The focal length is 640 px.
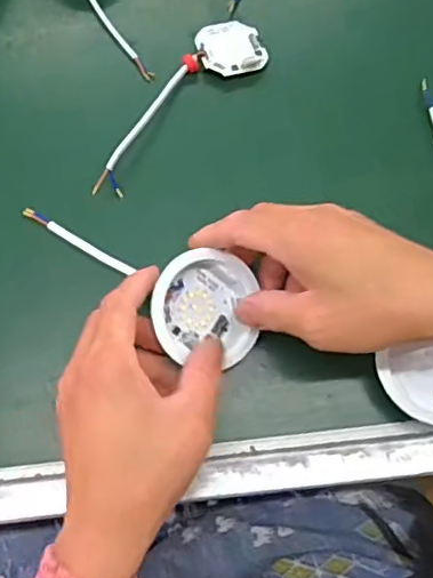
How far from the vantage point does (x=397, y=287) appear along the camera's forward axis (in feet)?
1.048

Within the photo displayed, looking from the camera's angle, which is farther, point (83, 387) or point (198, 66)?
point (198, 66)

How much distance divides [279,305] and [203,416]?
0.234 feet

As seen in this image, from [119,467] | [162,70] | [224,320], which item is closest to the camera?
[119,467]

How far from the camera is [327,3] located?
0.480m

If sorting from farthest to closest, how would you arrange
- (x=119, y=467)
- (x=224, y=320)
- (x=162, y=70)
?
(x=162, y=70) → (x=224, y=320) → (x=119, y=467)

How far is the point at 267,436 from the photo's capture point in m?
0.414

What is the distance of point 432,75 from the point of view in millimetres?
470

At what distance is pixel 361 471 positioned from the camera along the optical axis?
0.392 metres

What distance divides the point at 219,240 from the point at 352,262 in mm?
87

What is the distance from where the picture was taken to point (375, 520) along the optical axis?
1.667 ft

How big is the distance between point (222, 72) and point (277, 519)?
1.122 ft

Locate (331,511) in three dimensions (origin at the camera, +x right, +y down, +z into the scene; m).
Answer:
(0.088, 0.171, 0.519)

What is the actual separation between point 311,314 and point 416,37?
0.263 metres

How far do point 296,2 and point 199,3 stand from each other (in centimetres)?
7.4

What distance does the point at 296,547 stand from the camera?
1.619ft

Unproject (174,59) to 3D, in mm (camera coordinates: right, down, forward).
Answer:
(-31, -168, 460)

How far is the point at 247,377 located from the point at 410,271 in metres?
0.138

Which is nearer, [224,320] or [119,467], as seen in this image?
[119,467]

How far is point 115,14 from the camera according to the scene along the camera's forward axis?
0.468 metres

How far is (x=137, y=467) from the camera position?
312 mm

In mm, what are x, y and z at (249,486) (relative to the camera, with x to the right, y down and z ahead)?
(19, 117, 395)

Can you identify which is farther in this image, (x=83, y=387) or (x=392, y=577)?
(x=392, y=577)
